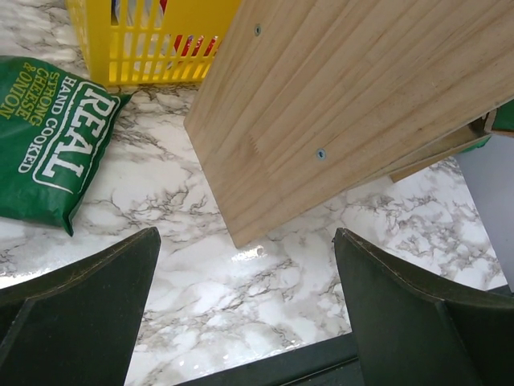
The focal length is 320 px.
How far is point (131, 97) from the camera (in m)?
0.43
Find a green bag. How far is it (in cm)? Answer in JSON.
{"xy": [58, 117], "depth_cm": 33.8}
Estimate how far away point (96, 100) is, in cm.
35.9
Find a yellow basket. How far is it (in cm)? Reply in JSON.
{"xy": [173, 51], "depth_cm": 40.0}
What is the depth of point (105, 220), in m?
0.36
